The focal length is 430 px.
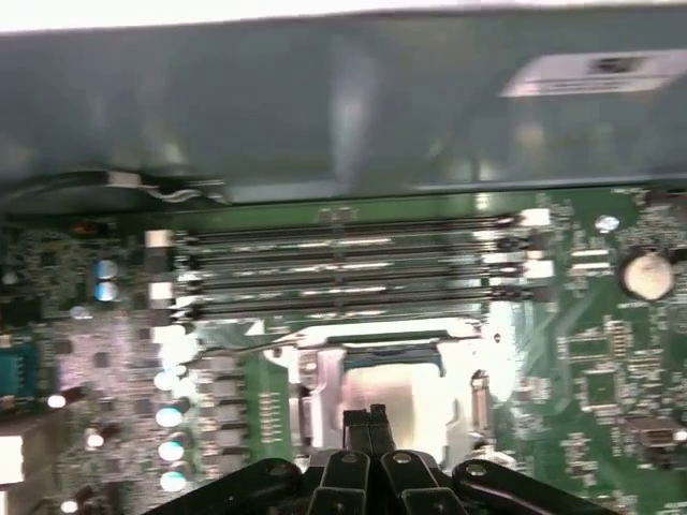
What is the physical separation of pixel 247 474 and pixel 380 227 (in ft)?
0.36

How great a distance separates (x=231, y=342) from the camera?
0.18 meters

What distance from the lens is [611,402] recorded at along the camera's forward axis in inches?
7.28

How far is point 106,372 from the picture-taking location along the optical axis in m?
0.18

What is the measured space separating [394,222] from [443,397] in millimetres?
75

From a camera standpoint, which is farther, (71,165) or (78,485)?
(78,485)

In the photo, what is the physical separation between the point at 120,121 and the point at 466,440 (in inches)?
6.60

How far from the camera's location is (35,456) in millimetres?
159

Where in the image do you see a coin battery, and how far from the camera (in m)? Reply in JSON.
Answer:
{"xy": [646, 274], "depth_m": 0.180}

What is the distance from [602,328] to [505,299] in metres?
0.05

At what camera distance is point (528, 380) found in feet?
0.60

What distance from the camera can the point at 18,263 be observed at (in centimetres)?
17.8

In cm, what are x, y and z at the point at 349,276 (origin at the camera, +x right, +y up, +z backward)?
(0.3, -0.6, -18.1)

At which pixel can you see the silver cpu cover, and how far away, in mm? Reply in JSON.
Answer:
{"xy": [312, 370], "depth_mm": 176}

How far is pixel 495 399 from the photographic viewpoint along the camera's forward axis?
7.21 inches

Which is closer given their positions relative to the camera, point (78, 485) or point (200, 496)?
point (200, 496)

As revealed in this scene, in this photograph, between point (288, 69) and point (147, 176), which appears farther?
point (147, 176)

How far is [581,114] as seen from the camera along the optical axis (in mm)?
96

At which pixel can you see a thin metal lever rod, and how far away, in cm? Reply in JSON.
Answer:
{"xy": [253, 348], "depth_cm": 18.1}

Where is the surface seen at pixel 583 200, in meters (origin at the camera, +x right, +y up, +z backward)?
(0.106, 0.027, -0.185)
